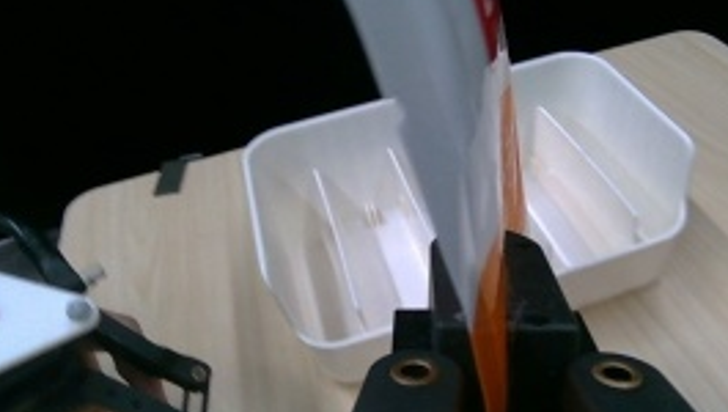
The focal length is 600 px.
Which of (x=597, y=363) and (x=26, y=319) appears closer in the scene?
(x=597, y=363)

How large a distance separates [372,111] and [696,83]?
0.990 feet

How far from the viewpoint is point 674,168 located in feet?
1.031

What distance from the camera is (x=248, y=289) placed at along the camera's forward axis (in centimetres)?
41.0

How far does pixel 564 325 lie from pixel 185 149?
1228mm

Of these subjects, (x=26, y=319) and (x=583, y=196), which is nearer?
(x=26, y=319)

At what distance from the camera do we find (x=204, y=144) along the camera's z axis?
123.3cm

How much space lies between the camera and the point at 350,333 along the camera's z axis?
1.171ft

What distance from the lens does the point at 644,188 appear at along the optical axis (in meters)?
0.344

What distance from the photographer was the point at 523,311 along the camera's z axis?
3.13 inches

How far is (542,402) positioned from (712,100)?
19.09 inches

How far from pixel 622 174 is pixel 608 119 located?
0.119ft

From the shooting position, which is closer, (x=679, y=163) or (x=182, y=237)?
(x=679, y=163)

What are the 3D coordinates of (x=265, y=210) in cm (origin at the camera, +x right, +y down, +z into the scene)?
(-5.5, 0.3, 34.9)

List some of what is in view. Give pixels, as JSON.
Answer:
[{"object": "tray", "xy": [605, 243]}, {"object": "bag", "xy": [462, 108]}]

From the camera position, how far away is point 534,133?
0.410 metres

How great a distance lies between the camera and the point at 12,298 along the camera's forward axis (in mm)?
207

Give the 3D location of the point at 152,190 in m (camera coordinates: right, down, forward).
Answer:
(-0.174, -0.012, 0.514)
